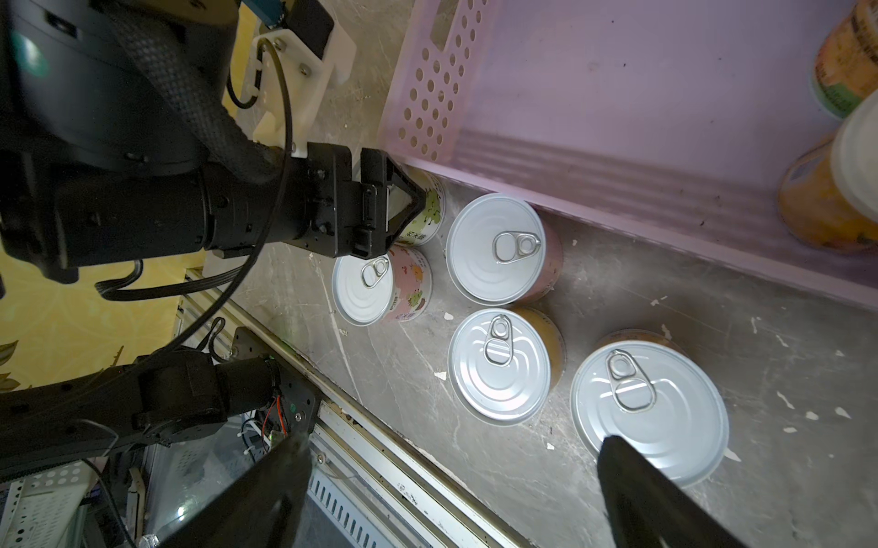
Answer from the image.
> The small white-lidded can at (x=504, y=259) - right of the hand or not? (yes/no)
Yes.
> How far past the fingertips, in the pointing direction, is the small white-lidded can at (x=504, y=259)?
0.137 m.
